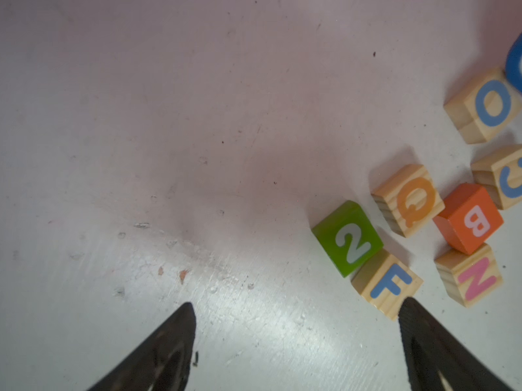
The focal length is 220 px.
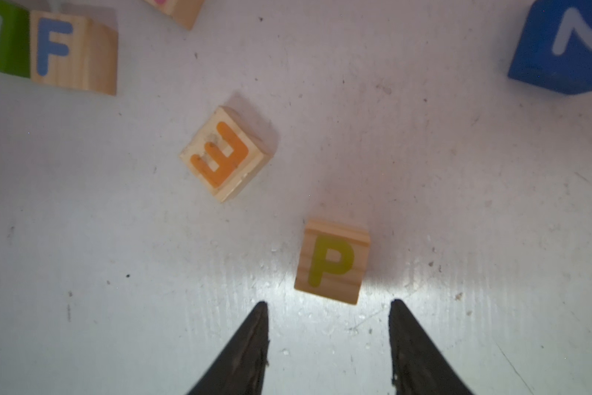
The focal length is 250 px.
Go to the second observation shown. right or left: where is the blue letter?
left
